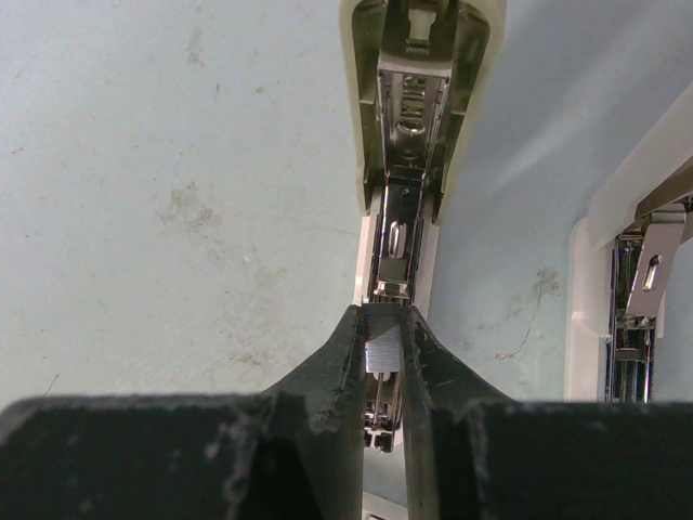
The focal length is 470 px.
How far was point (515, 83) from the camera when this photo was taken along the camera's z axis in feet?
0.576

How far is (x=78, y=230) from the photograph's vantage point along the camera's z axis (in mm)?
204

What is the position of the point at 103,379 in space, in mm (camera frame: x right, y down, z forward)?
(-105, 52, 210)

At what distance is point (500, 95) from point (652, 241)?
0.259 feet

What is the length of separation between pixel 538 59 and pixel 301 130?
0.096 meters

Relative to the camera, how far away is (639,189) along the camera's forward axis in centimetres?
12.1

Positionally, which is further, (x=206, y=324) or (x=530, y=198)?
(x=206, y=324)

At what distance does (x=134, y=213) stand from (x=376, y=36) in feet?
0.491

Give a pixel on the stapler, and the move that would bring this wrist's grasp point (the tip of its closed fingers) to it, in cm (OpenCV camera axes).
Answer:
[414,141], offset (0.6, -4.9, -3.0)

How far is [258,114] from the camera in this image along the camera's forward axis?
7.48 inches

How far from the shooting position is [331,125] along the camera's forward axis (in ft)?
0.611

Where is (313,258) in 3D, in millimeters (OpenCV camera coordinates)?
(-13, -1, 192)

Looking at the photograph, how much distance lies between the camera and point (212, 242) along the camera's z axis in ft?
0.647

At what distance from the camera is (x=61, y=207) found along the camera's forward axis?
0.204m

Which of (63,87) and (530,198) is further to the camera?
(63,87)

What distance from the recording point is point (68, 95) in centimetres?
19.9

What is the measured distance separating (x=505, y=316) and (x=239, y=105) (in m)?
0.136
